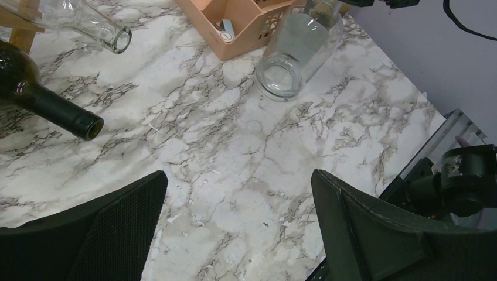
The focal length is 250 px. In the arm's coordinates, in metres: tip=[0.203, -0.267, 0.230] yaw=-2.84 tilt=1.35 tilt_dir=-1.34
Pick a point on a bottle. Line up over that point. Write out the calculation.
Bottle: pixel (23, 93)
Where the gripper would land: (193, 228)
Gap right in the picture ≈ -0.189 m
Gap up in the picture ≈ 0.107 m
Picture right, in the arm's axes = (cos(yaw), sin(yaw)) = (cos(-2.84), sin(-2.84)) = (-0.955, -0.297)
Picture up, in the arm's axes = (-sin(yaw), cos(yaw)) = (0.297, -0.955)
Move = gap right × picture right + gap up × picture up = -0.189 × (-0.955, -0.297) + 0.107 × (0.297, -0.955) = (0.212, -0.046) m
New position = tip + move = (0.203, -0.267) + (0.212, -0.046) = (0.415, -0.313) m
Distance to move = √(0.212² + (-0.046)²) = 0.217 m
Lined up before moving (within 0.02 m)? 0.217 ≥ 0.02, so no
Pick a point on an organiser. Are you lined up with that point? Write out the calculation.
Organiser: pixel (254, 16)
Where the gripper would land: (193, 228)
Gap right in the picture ≈ 0.058 m
Gap up in the picture ≈ 0.332 m
Picture right, in the arm's axes = (cos(yaw), sin(yaw)) = (cos(-2.84), sin(-2.84)) = (-0.955, -0.297)
Picture up, in the arm's axes = (-sin(yaw), cos(yaw)) = (0.297, -0.955)
Move = gap right × picture right + gap up × picture up = 0.058 × (-0.955, -0.297) + 0.332 × (0.297, -0.955) = (0.043, -0.334) m
New position = tip + move = (0.203, -0.267) + (0.043, -0.334) = (0.246, -0.601) m
Distance to move = √(0.043² + (-0.334)²) = 0.337 m
Lined up (within 0.02 m)? 0.337 ≥ 0.02, so no
